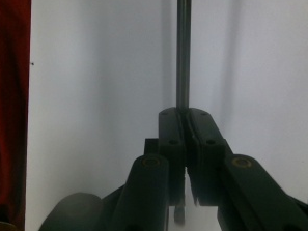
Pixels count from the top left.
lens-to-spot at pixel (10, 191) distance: 9.2 inches.
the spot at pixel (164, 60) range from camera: 5.5 inches.
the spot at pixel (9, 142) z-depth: 8.4 inches.
